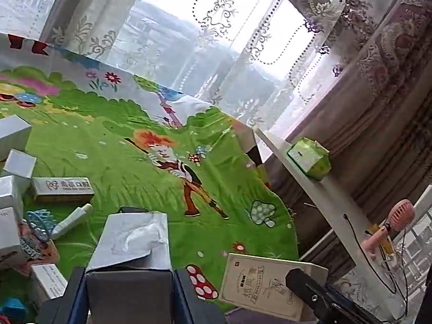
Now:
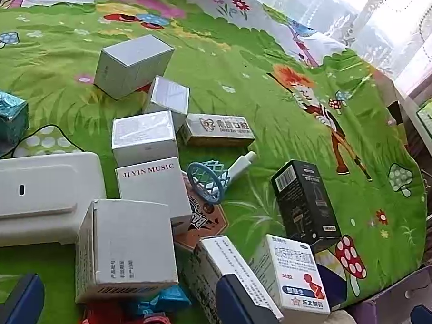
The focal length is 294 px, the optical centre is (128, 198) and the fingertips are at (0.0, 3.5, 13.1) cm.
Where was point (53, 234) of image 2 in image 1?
out of view
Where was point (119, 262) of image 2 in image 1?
out of view
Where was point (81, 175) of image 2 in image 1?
out of view
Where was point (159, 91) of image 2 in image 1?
[11, 161]
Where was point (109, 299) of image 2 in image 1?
out of view
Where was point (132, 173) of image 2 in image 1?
out of view
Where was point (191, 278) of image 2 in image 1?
[30, 296]
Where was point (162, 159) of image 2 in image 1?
[2, 209]
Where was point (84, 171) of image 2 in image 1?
out of view
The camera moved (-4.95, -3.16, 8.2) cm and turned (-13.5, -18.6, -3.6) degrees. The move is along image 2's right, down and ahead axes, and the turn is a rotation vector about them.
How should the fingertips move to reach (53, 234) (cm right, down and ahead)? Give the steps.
Match in image 1: out of view, so can't triangulate
Estimated depth ≈ 17.7 cm
Right of the camera ≈ -4.7 cm
Down from the camera ≈ 2.2 cm
Offset = (right, down, depth) − fingertips = (-4.7, 2.2, 17.7) − (0.0, 3.5, 13.1) = (-4.7, -1.3, 4.6) cm
Between the fingers? no
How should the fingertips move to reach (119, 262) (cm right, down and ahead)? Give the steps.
Match in image 1: out of view, so can't triangulate
Estimated depth ≈ 12.3 cm
Right of the camera = (x − centre x) × depth / focal length = (119 − 128) × 12.3 / 294 = -0.4 cm
Down from the camera = (y − centre y) × depth / focal length = (262 − 198) × 12.3 / 294 = 2.7 cm
Offset = (right, down, depth) − fingertips = (-0.4, 2.7, 12.3) − (0.0, 3.5, 13.1) = (-0.4, -0.8, -0.8) cm
Between the fingers? yes
